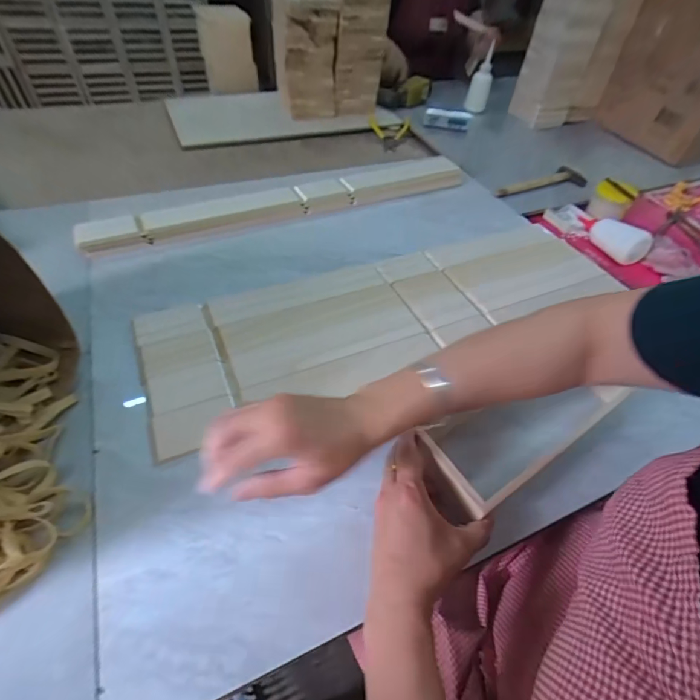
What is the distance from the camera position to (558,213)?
0.849 meters

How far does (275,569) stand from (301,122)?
1081 millimetres

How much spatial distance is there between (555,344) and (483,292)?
1.029 ft

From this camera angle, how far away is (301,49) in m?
0.972

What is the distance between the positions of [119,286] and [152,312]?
97 mm

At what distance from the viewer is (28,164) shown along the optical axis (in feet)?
2.886

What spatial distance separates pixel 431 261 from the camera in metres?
0.677

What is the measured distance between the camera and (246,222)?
2.313 ft

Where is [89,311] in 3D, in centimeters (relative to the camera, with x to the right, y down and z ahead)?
(-37.1, -5.6, 55.9)

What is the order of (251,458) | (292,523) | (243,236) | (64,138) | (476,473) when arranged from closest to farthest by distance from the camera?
(251,458), (292,523), (476,473), (243,236), (64,138)

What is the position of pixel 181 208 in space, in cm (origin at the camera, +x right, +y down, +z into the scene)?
(-31.9, -26.7, 74.1)

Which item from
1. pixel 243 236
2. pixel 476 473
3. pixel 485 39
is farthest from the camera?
pixel 485 39

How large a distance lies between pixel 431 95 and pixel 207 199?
88.6 cm

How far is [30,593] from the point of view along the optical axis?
33.2 cm

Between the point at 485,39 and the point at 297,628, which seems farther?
the point at 485,39

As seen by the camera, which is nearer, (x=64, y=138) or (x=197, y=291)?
(x=197, y=291)

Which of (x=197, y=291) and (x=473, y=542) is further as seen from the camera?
(x=197, y=291)

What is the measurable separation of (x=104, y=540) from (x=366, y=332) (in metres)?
0.371

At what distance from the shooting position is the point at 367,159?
1.043 metres

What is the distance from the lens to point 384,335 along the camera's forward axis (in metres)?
0.547

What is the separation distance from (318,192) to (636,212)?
0.768 metres

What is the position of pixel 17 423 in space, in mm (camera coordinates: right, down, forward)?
(-349, 77, 411)

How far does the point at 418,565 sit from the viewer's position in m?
0.312
